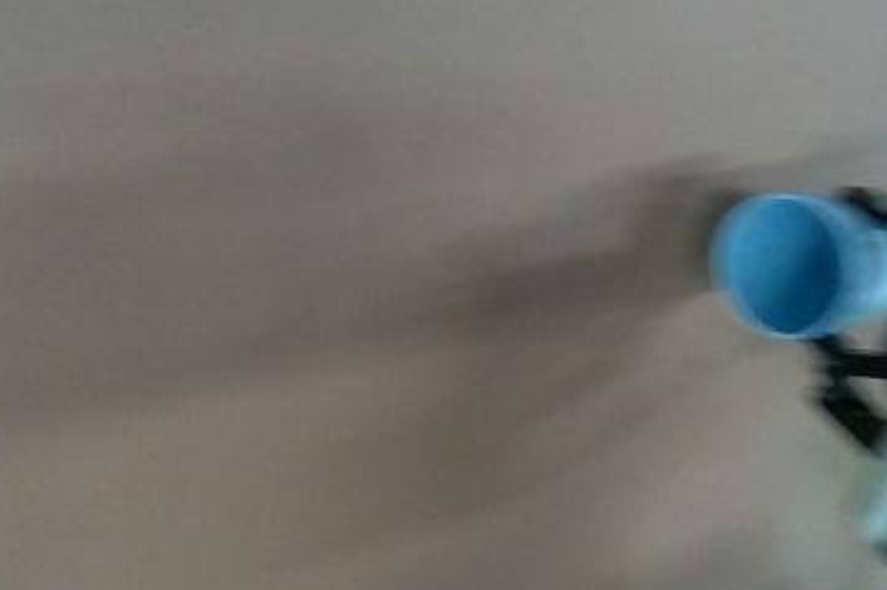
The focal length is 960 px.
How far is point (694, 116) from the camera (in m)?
0.535
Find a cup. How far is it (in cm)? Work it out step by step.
Position in the image: (807, 261)
Edge pixels: (796, 195), (831, 336)
Size in pixels = sqrt((831 - 796)**2 + (336 - 195)**2) = 145 px
True size ~ 7.8 cm
Depth = focal length * true size / size in pixels = 960 * 7.8 / 145 = 51.6 cm
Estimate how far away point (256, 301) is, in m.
0.456
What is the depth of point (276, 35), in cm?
40.2
